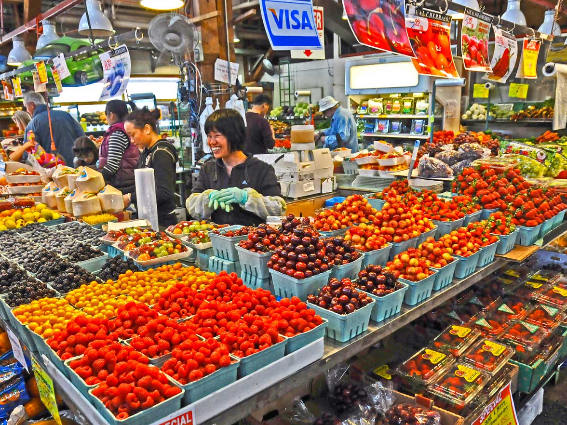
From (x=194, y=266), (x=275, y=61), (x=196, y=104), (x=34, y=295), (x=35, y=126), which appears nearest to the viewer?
(x=34, y=295)

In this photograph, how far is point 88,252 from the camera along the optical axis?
8.25ft

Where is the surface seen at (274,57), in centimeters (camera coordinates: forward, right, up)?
(1423, -29, 518)

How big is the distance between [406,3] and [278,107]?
8931 mm

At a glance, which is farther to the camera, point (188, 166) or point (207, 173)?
point (188, 166)

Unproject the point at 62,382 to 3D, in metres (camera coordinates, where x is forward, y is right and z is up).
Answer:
(1.43, -0.73, -0.57)

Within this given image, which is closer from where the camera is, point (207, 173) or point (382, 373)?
point (382, 373)

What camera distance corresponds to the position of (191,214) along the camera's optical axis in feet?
10.7

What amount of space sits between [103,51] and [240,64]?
10364 millimetres

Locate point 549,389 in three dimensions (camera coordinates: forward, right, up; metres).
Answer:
(3.32, 2.08, -1.38)

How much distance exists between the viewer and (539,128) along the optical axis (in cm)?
715

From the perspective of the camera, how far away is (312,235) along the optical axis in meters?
2.05

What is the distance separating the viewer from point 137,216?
161 inches

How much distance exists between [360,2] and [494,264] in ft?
6.49

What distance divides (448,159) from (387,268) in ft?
9.82

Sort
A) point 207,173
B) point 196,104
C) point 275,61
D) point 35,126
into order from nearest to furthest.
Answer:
point 207,173, point 196,104, point 35,126, point 275,61

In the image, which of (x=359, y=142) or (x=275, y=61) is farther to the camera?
(x=275, y=61)

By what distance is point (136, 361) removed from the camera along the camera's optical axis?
135 centimetres

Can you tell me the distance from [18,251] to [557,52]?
25.0ft

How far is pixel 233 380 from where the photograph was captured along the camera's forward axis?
1357 mm

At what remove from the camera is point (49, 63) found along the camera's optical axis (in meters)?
5.39

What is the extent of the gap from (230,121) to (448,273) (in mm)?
1879

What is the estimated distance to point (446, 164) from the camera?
4.47 meters
